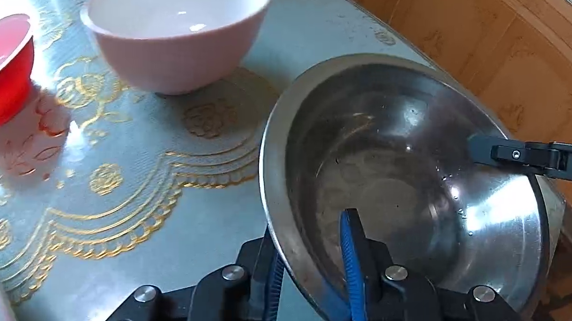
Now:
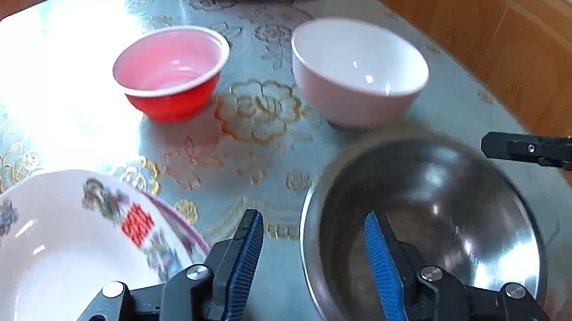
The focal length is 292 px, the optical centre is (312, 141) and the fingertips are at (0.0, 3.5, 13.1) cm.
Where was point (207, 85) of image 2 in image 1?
[14, 76]
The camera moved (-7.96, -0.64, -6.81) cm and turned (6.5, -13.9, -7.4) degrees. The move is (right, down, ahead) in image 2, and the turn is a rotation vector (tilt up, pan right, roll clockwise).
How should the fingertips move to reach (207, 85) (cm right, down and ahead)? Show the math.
Same point in image 1: (14, 76)
Lens distortion: too large to triangulate
Depth ≈ 23.5 cm
Right of the camera ≈ -9.0 cm
Down from the camera ≈ -4.8 cm
From the fingertips = (right, down, depth) - fingertips = (-9.0, -4.8, 23.5) - (0.0, 3.5, 13.1) = (-9.0, -8.3, 10.4) cm
Between the fingers? no
